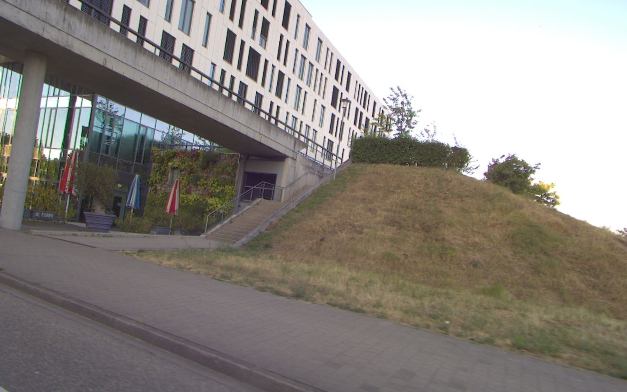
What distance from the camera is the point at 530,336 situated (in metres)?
6.40

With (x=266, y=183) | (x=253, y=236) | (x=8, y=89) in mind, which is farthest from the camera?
(x=8, y=89)

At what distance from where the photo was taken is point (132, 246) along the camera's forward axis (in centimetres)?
1193

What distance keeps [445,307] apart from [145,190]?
2578 centimetres

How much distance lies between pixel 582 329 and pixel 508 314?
1.29 m

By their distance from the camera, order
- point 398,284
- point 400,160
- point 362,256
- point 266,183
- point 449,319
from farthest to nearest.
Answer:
1. point 266,183
2. point 400,160
3. point 362,256
4. point 398,284
5. point 449,319

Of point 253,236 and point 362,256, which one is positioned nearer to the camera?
point 362,256

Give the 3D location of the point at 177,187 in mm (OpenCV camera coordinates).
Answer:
(-7907, -489, 23253)

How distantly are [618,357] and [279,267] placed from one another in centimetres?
712

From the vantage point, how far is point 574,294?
12456 millimetres

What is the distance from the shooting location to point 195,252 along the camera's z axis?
12.8 meters

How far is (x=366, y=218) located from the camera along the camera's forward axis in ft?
58.2

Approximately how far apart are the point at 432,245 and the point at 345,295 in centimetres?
809

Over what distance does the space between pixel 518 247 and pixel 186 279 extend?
487 inches

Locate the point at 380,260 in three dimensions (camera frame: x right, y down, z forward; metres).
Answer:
(2.33, 2.17, 14.27)

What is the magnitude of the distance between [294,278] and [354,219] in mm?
8538

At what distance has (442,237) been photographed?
52.3 ft

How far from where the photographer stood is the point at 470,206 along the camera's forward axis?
1865 centimetres

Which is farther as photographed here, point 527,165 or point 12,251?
point 527,165

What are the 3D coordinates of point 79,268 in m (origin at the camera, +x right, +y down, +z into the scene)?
(-4.34, 1.29, 7.19)

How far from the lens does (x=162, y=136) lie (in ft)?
98.7

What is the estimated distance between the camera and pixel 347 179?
21.8 meters

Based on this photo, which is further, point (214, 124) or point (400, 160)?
point (400, 160)
